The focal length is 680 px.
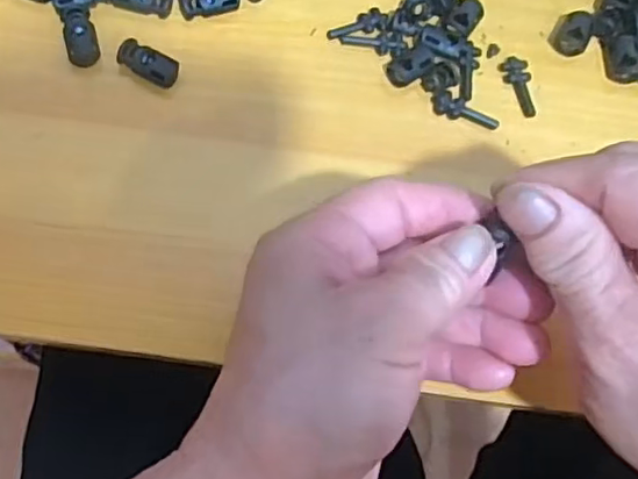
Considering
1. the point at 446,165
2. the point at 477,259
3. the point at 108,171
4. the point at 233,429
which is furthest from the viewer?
the point at 446,165

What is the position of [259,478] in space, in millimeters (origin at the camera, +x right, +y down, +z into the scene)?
(-16, 60, 176)

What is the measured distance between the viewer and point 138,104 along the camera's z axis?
0.293 metres

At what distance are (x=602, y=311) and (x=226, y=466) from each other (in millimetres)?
111

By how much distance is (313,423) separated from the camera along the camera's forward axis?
0.581ft

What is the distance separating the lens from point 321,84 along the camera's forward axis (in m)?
0.309

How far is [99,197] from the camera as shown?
0.277m

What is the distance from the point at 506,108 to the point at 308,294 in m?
0.171

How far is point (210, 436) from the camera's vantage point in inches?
7.22

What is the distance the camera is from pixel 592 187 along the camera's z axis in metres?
0.204

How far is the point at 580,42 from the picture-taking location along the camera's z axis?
0.328 m

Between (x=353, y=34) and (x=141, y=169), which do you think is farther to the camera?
(x=353, y=34)

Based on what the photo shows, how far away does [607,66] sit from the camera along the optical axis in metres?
0.338

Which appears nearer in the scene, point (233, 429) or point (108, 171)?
point (233, 429)

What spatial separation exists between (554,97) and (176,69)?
6.82 inches

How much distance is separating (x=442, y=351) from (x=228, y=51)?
6.31 inches

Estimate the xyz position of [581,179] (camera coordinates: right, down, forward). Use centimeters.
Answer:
(7.3, -1.7, 20.6)

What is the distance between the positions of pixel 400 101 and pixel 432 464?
0.553 meters

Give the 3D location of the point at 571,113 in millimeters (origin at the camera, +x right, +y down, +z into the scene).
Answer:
(113, -58, 327)

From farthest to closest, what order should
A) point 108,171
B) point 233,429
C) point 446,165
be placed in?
1. point 446,165
2. point 108,171
3. point 233,429

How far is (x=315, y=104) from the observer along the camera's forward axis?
30.6cm

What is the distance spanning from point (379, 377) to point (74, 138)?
0.174 metres

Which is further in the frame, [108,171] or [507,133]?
[507,133]
